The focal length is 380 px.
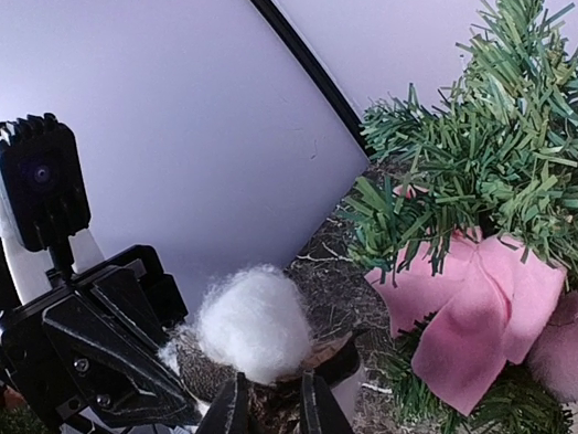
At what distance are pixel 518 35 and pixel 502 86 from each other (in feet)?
0.067

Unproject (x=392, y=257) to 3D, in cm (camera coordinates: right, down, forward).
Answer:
(3.4, 1.4, 12.2)

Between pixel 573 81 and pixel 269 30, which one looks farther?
pixel 269 30

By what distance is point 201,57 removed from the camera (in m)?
0.763

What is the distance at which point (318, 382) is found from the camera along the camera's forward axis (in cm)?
8.7

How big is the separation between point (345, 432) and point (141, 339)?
9.1 cm

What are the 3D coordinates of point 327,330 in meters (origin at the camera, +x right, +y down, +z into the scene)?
(0.068, 0.201, 0.649)

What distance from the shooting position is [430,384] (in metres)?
0.144

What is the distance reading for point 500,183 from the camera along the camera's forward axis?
0.359 ft

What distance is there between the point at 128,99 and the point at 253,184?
33.8 centimetres

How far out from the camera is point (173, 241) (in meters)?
0.777

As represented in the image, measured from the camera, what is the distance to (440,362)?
0.470 feet

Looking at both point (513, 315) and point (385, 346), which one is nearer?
point (513, 315)

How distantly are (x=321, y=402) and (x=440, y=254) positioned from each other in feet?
0.229

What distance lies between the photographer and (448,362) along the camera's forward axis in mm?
141

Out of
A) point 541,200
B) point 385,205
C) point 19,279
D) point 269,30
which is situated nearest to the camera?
point 541,200

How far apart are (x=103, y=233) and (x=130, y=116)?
24.4 centimetres

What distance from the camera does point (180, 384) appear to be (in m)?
0.112

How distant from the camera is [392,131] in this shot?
160 mm

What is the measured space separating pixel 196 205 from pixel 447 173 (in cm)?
71.1

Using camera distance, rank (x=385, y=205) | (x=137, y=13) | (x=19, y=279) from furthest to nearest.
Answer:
(x=137, y=13), (x=19, y=279), (x=385, y=205)

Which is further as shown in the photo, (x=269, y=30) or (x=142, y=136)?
(x=269, y=30)

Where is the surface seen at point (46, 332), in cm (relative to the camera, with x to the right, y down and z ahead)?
(-10.0, 5.0, 13.1)
